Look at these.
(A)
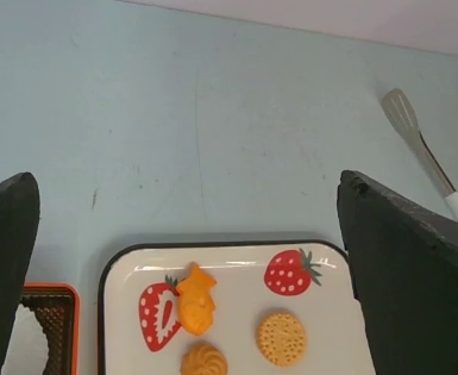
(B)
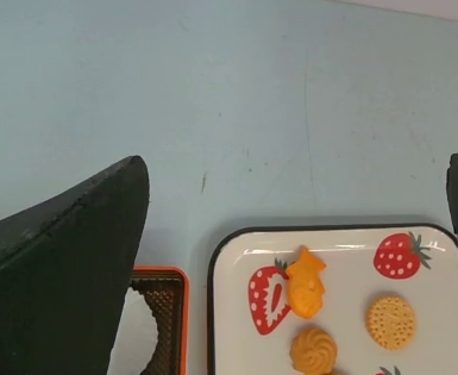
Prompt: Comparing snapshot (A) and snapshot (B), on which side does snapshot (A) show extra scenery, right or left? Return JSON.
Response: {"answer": "right"}

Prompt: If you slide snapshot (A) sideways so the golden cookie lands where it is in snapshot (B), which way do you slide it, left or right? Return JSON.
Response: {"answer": "right"}

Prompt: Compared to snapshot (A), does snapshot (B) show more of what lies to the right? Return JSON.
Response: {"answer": "no"}

